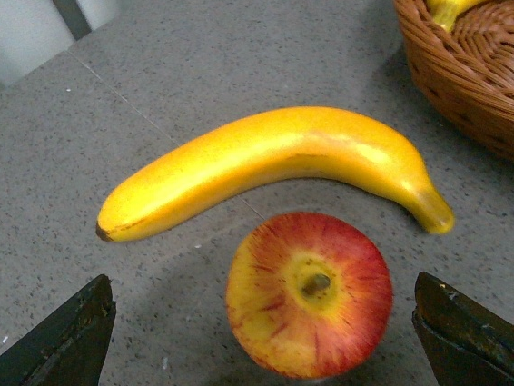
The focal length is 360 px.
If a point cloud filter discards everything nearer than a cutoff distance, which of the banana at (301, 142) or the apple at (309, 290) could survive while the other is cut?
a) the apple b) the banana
b
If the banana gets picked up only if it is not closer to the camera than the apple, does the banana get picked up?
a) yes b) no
a
